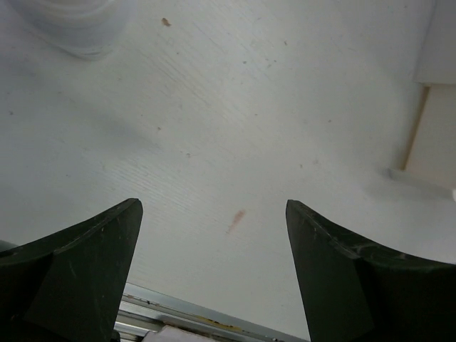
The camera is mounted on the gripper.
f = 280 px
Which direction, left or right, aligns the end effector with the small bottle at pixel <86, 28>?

Left

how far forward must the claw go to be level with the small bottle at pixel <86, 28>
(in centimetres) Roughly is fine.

11cm

